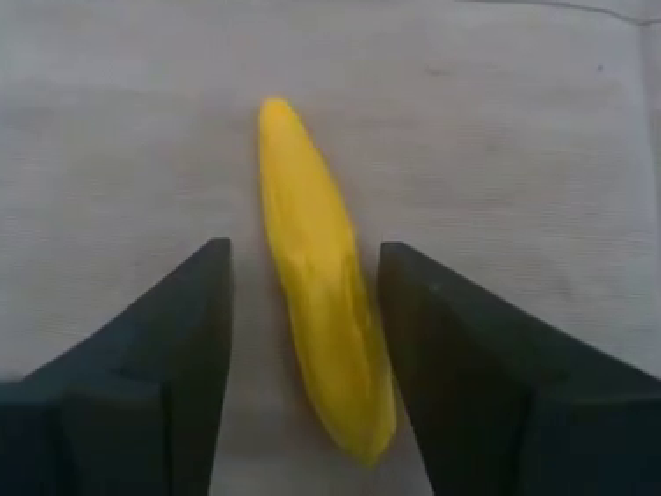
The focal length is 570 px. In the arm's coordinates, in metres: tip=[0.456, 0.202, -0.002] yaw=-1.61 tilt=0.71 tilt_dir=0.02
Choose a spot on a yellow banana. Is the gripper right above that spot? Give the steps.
Yellow banana: at (324, 285)
Where the gripper would land: (312, 273)
Gap right in the picture ≈ 0.002 m
Gap up in the picture ≈ -0.004 m
Picture right, in the arm's axes = (cos(yaw), sin(yaw)) = (cos(-1.61), sin(-1.61)) = (-0.039, -0.999)
Picture up, in the arm's axes = (-sin(yaw), cos(yaw)) = (0.999, -0.039)
Move = gap right * picture right + gap up * picture up = 0.002 * (-0.039, -0.999) + (-0.004) * (0.999, -0.039) = (-0.004, -0.002) m
New position = tip + move = (0.456, 0.202) + (-0.004, -0.002) = (0.452, 0.200) m
Length of the move = sqrt((-0.004)^2 + (-0.002)^2) = 0.004 m
Lined up (within 0.02 m)? 0.004 < 0.02, so yes
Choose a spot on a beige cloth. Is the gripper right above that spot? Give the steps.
Beige cloth: at (50, 215)
Where the gripper would land: (312, 273)
Gap right in the picture ≈ -0.051 m
Gap up in the picture ≈ 0.011 m
Picture right, in the arm's axes = (cos(yaw), sin(yaw)) = (cos(-1.61), sin(-1.61)) = (-0.039, -0.999)
Picture up, in the arm's axes = (-sin(yaw), cos(yaw)) = (0.999, -0.039)
Move = gap right * picture right + gap up * picture up = -0.051 * (-0.039, -0.999) + 0.011 * (0.999, -0.039) = (0.013, 0.051) m
New position = tip + move = (0.456, 0.202) + (0.013, 0.051) = (0.469, 0.253) m
Length of the move = sqrt(0.013^2 + 0.051^2) = 0.053 m
Lined up (within 0.02 m)? 0.053 >= 0.02, so no
